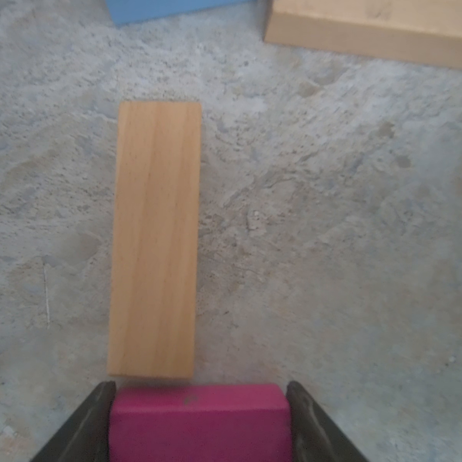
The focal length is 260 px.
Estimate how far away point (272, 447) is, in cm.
8.1
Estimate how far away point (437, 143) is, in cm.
10.3
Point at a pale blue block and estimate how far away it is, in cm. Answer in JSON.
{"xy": [122, 16], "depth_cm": 10.5}
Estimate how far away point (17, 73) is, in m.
0.109
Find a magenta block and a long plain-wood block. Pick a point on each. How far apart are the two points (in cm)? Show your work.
Magenta block: at (217, 422), depth ≈ 8.1 cm
Long plain-wood block: at (158, 143), depth ≈ 9.1 cm
Gap across the image ≈ 8.7 cm
Depth gap = 9.1 − 8.1 = 1.0 cm
Distance = √(gap across the image² + depth gap²) = √(8.7² + 1.0²) = 8.8 cm
